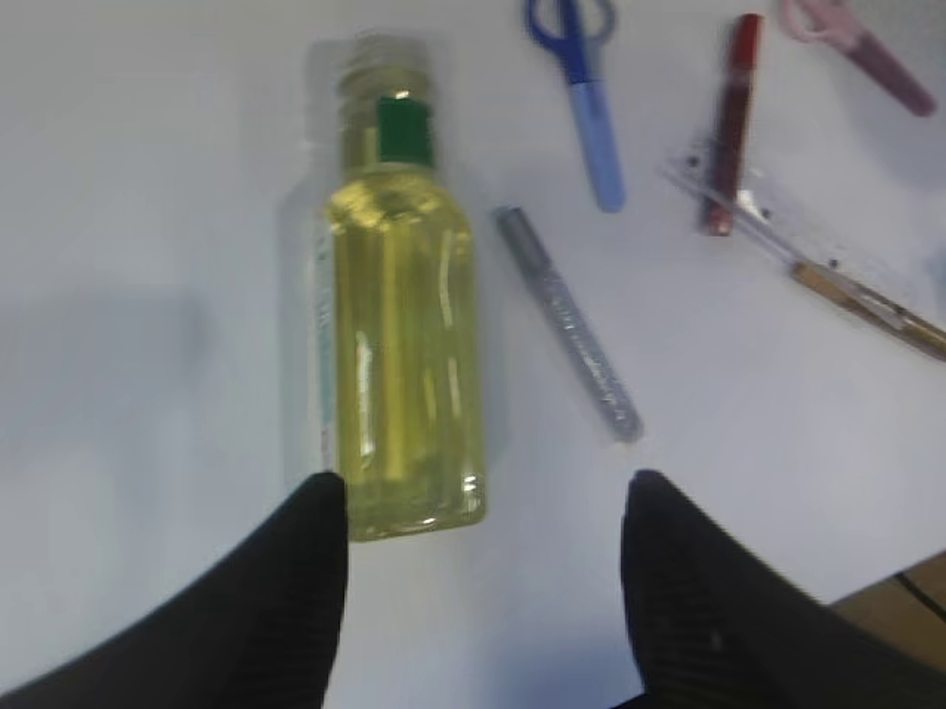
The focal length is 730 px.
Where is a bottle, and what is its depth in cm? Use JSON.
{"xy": [398, 341], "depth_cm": 27.5}
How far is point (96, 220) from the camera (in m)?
0.302
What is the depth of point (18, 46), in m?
0.303
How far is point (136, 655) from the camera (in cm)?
7.0
